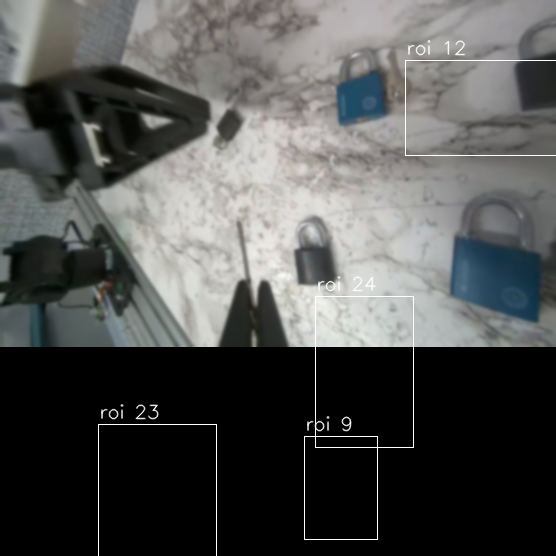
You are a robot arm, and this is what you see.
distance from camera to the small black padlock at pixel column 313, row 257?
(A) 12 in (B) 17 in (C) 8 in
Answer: (C)
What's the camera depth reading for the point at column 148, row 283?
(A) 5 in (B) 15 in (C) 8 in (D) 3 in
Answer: (B)
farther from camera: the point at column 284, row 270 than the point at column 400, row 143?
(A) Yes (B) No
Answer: (A)
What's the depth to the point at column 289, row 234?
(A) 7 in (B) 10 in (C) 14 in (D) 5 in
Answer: (B)
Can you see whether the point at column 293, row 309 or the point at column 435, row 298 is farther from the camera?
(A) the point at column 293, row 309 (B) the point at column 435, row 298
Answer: (A)
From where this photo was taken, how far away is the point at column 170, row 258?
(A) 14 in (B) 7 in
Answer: (A)
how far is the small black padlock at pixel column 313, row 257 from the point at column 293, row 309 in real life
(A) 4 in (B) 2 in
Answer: (B)
